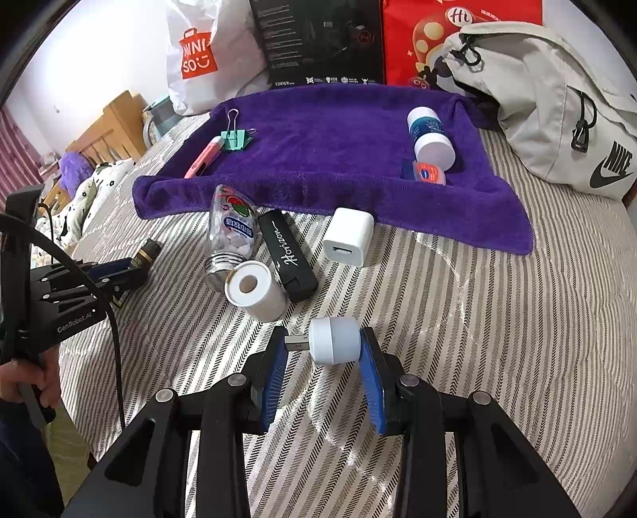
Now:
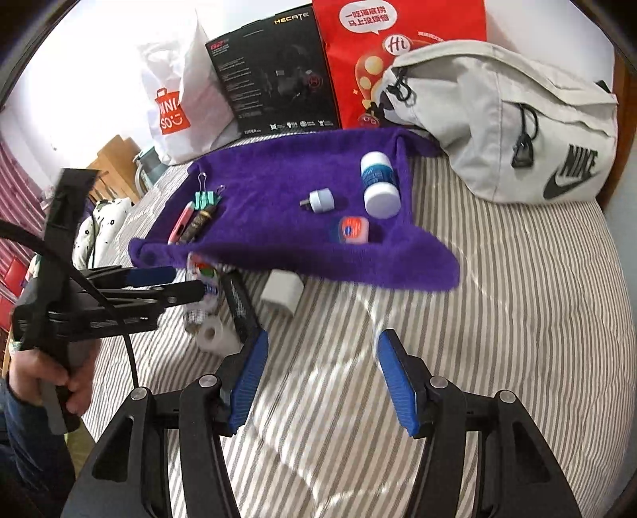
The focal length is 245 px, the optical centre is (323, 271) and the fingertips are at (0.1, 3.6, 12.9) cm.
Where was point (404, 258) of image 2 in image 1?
[494, 210]
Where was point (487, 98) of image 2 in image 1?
[555, 80]
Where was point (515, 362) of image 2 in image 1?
[580, 337]
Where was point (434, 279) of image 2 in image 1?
[515, 240]
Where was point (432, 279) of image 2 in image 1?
[514, 240]
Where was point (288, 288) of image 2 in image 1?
[358, 229]
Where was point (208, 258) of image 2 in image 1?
[240, 194]
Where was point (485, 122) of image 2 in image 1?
[552, 101]
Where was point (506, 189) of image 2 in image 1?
[562, 169]
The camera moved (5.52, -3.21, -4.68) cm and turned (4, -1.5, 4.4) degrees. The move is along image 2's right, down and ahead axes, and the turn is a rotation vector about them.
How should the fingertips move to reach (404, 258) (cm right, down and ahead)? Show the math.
Match in image 1: (494, 210)
Lens distortion: too large to triangulate
Estimated depth ≈ 17.9 cm
Right of the camera ≈ 6.1 cm
Down from the camera ≈ -1.0 cm
Offset = (right, down, depth) - fingertips = (6.1, -1.0, 17.9) - (0.1, 3.6, 12.9) = (6.0, -4.6, 5.0) cm
Between the fingers? no
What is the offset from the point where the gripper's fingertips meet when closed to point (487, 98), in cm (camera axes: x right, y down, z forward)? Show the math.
Match in image 1: (555, 80)
Lens distortion: too large to triangulate
Estimated depth ≈ 14.2 cm
Right of the camera ≈ 14.8 cm
Down from the camera ≈ -15.6 cm
Offset = (right, down, depth) - fingertips = (14.8, -15.6, 14.2) - (0.1, 3.6, 12.9) = (14.7, -19.2, 1.3) cm
Between the fingers? no
